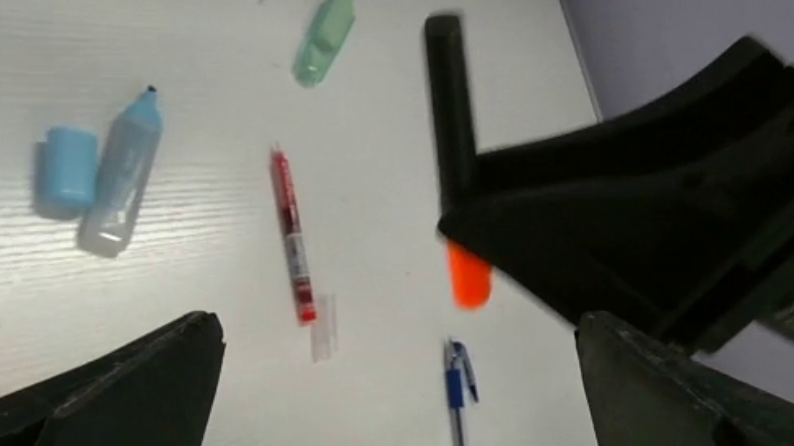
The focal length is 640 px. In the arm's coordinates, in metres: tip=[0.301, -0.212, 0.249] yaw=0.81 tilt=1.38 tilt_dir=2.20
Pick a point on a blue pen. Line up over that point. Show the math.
Blue pen: pixel (459, 365)
Spot straight below the gripper: (79, 431)
Gap right in the image: about 0.259 m
Gap up in the image: about 0.074 m
Image right, in the arm's axes = (cos(yaw), sin(yaw)) = (cos(0.81), sin(0.81)) = (0.689, 0.724)
Image up, in the arm's axes = (-sin(yaw), cos(yaw)) = (-0.724, 0.689)
Move = gap right * image right + gap up * image up = 0.259 * (0.689, 0.724) + 0.074 * (-0.724, 0.689) = (0.125, 0.239) m
Goal = tip + move = (0.301, -0.212) + (0.125, 0.239) = (0.426, 0.027) m
Distance to move = sqrt(0.125^2 + 0.239^2) = 0.270 m
Lined up before moving (within 0.02 m)? 0.270 >= 0.02, so no
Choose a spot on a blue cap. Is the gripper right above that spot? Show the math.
Blue cap: pixel (69, 158)
Spot straight below the gripper: (79, 431)
Gap right in the image: about -0.038 m
Gap up in the image: about 0.128 m
Image right, in the arm's axes = (cos(yaw), sin(yaw)) = (cos(0.81), sin(0.81)) = (0.689, 0.724)
Image up, in the arm's axes = (-sin(yaw), cos(yaw)) = (-0.724, 0.689)
Move = gap right * image right + gap up * image up = -0.038 * (0.689, 0.724) + 0.128 * (-0.724, 0.689) = (-0.119, 0.061) m
Goal = tip + move = (0.301, -0.212) + (-0.119, 0.061) = (0.182, -0.151) m
Distance to move = sqrt((-0.119)^2 + 0.061^2) = 0.134 m
Lined up (within 0.02 m)? 0.134 >= 0.02, so no
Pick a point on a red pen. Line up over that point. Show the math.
Red pen: pixel (282, 171)
Spot straight below the gripper: (79, 431)
Gap right in the image: about 0.088 m
Gap up in the image: about 0.176 m
Image right, in the arm's axes = (cos(yaw), sin(yaw)) = (cos(0.81), sin(0.81)) = (0.689, 0.724)
Image up, in the arm's axes = (-sin(yaw), cos(yaw)) = (-0.724, 0.689)
Move = gap right * image right + gap up * image up = 0.088 * (0.689, 0.724) + 0.176 * (-0.724, 0.689) = (-0.067, 0.185) m
Goal = tip + move = (0.301, -0.212) + (-0.067, 0.185) = (0.234, -0.027) m
Distance to move = sqrt((-0.067)^2 + 0.185^2) = 0.197 m
Lined up before moving (within 0.02 m)? 0.197 >= 0.02, so no
